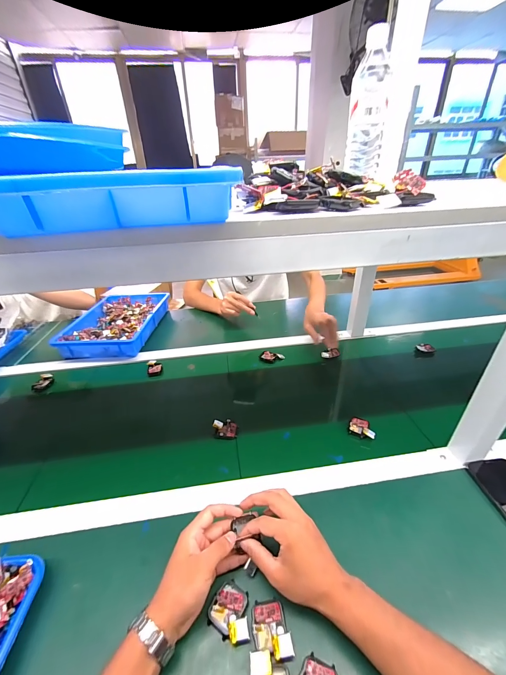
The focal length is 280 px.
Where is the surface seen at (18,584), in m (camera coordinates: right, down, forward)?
(-0.287, 0.302, 0.340)

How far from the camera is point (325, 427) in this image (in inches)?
21.88

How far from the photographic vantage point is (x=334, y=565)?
1.076ft

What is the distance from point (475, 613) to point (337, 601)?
0.181 metres

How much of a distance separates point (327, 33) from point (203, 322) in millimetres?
2275

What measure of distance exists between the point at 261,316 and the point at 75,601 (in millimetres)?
972

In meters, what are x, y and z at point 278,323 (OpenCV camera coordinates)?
(0.108, -0.058, 1.170)

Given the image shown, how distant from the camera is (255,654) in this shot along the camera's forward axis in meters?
0.298

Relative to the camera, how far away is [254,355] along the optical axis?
0.779m

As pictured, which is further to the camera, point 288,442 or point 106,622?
point 288,442

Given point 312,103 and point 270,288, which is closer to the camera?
point 270,288

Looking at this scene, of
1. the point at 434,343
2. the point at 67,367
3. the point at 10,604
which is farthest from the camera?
the point at 434,343

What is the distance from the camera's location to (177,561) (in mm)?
320

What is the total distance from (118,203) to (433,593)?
559mm

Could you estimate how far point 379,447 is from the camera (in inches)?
20.65

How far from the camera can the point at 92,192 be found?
222mm

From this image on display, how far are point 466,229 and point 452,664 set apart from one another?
0.428 metres

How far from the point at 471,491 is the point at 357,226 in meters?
0.457

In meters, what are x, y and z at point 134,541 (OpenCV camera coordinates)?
(-0.174, 0.300, 0.410)

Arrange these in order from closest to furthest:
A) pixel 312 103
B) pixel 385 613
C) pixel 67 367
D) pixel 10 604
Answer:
pixel 385 613
pixel 10 604
pixel 67 367
pixel 312 103

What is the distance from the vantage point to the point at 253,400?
116.8 centimetres

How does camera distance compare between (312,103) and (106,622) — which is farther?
(312,103)

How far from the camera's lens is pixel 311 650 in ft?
1.005
